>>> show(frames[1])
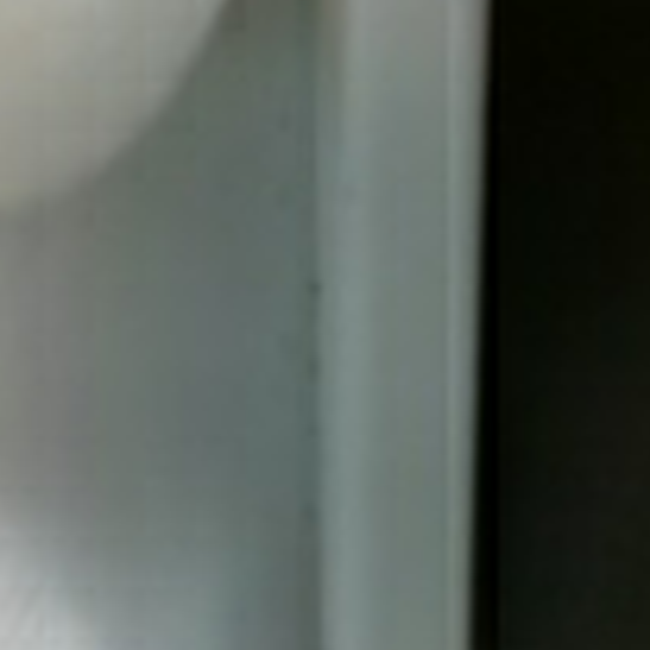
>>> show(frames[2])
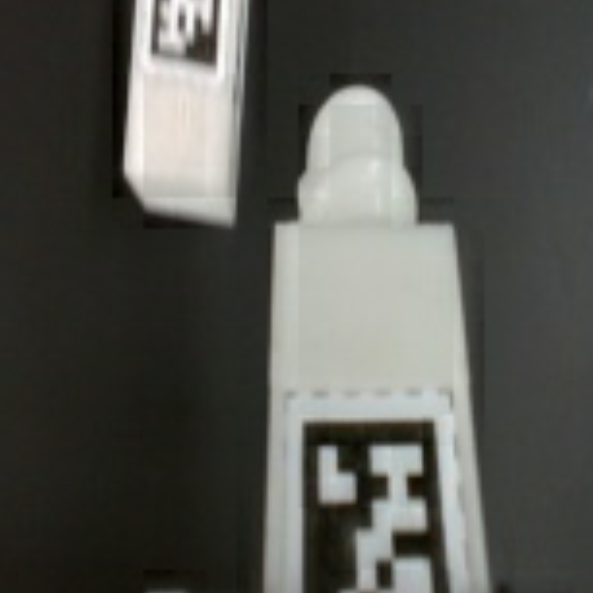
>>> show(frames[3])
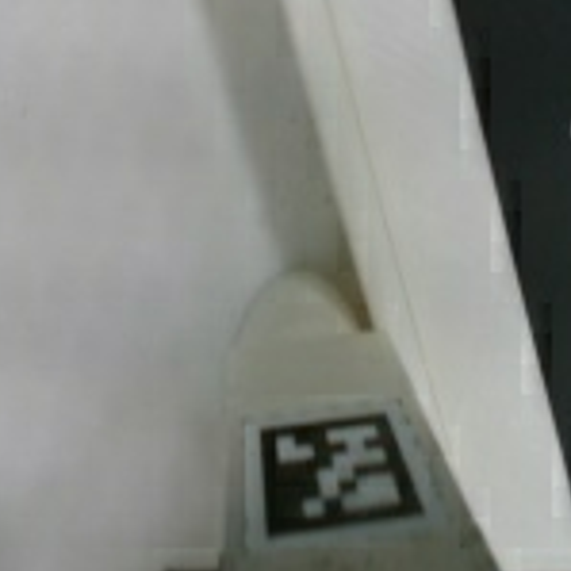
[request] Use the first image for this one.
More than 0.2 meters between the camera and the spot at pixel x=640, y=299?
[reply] no
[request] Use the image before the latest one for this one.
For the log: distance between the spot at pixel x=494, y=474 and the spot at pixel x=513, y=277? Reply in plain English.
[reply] The actual distance between the spot at pixel x=494, y=474 and the spot at pixel x=513, y=277 is close to 0.040 meters.
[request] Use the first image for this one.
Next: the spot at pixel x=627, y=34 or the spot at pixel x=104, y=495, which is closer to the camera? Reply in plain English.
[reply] In the depth comparison of the spot at pixel x=627, y=34 and the spot at pixel x=104, y=495, the closer one is the spot at pixel x=104, y=495.
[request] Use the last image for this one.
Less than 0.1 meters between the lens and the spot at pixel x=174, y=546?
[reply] no
